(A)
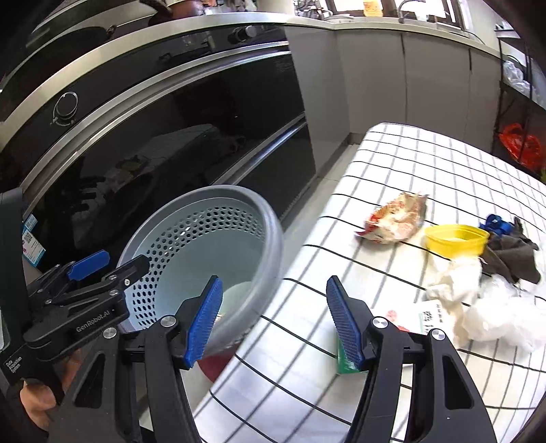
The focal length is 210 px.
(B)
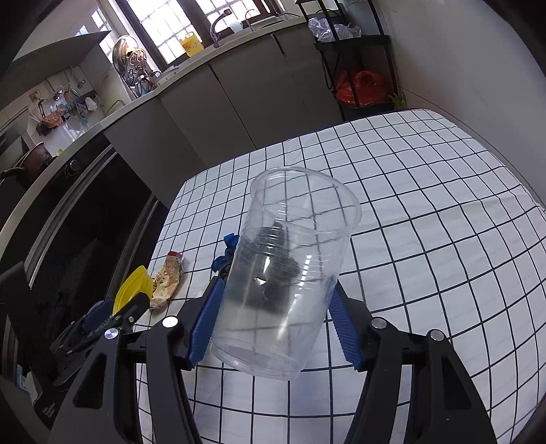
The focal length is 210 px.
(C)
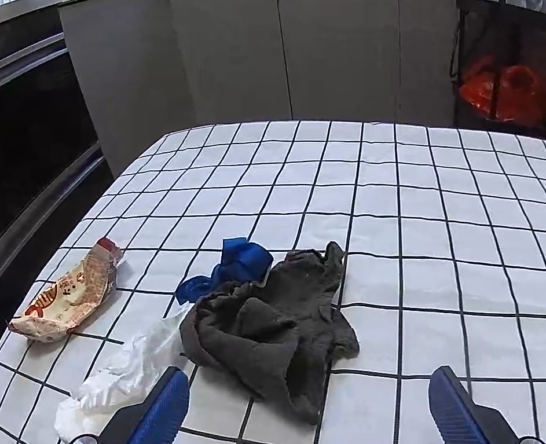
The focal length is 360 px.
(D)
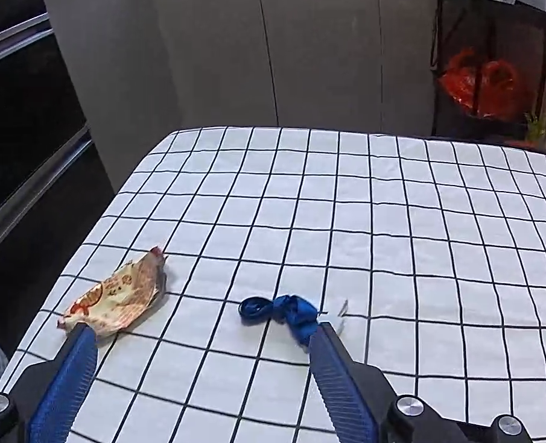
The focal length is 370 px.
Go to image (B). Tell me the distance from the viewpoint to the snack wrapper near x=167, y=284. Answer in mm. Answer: 298
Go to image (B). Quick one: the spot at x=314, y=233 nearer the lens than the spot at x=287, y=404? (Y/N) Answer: Y
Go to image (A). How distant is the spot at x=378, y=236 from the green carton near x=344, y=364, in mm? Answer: 127
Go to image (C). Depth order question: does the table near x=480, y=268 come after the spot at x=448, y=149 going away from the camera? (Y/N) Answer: N
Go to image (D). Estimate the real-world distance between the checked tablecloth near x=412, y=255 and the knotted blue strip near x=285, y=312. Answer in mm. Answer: 134
